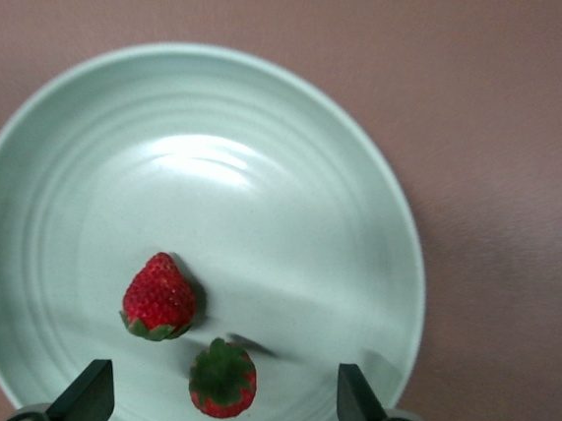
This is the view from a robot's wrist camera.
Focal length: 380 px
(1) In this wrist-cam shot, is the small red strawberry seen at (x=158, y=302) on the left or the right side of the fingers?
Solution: Left, as far as I can tell.
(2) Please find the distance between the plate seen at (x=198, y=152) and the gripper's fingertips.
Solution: 102 millimetres away.
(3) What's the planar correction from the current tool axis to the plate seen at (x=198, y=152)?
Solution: Move the gripper 13 millimetres to the left and 100 millimetres up.
